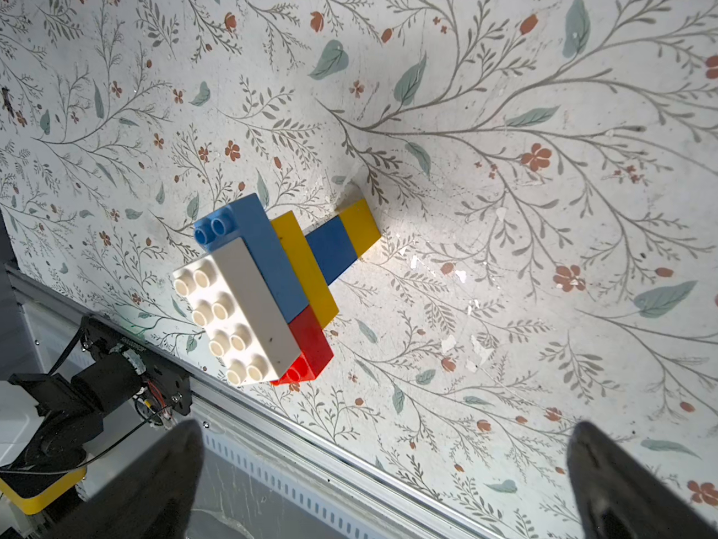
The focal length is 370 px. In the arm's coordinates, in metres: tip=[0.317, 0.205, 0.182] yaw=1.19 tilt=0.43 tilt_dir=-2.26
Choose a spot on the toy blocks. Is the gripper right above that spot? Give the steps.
Toy blocks: at (270, 284)
Spot straight below the gripper: (497, 226)
Gap right in the picture ≈ -0.093 m
Gap up in the picture ≈ -0.007 m
Picture right, in the arm's axes = (cos(yaw), sin(yaw)) = (cos(1.19), sin(1.19)) = (0.372, 0.928)
Picture up, in the arm's axes = (-sin(yaw), cos(yaw)) = (-0.928, 0.372)
Move = gap right × picture right + gap up × picture up = -0.093 × (0.372, 0.928) + (-0.007) × (-0.928, 0.372) = (-0.028, -0.089) m
Target = tip + move = (0.317, 0.205) + (-0.028, -0.089) = (0.289, 0.116) m
Length of the move = √((-0.028)² + (-0.089)²) = 0.093 m
Lined up (within 0.02 m)? 0.093 ≥ 0.02, so no
